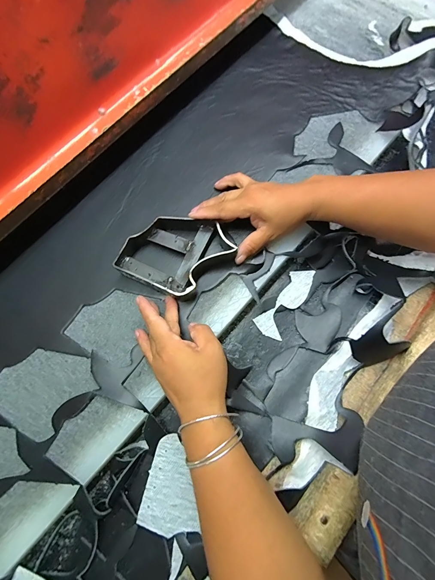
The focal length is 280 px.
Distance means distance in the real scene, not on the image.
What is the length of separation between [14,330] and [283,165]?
444 millimetres

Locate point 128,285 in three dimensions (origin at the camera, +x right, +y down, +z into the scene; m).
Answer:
(-0.119, -0.007, 0.379)

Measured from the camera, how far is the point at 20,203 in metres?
0.342

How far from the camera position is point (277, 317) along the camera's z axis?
401 mm

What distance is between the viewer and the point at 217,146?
44.0cm

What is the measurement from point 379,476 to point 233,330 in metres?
0.230

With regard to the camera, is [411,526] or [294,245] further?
[294,245]

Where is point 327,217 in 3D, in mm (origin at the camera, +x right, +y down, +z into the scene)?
(137, -91, 353)

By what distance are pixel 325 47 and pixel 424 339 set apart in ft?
1.640

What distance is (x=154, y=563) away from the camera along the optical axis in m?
0.310

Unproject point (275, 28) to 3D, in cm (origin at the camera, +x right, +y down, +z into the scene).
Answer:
(10.2, -46.5, 50.2)

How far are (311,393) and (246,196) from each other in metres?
0.254

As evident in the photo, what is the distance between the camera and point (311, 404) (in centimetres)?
34.7

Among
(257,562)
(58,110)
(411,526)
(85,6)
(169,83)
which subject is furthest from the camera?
(169,83)

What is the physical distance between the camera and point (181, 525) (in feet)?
1.039

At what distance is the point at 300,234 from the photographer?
398 millimetres

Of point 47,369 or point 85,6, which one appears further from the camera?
point 47,369

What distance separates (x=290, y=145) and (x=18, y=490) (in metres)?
0.572

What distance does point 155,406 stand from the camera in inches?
13.29

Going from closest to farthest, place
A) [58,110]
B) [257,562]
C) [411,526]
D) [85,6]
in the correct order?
[411,526] → [257,562] → [85,6] → [58,110]

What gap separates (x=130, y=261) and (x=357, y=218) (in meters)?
0.288

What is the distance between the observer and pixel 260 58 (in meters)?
0.483

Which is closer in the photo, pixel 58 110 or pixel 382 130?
pixel 58 110
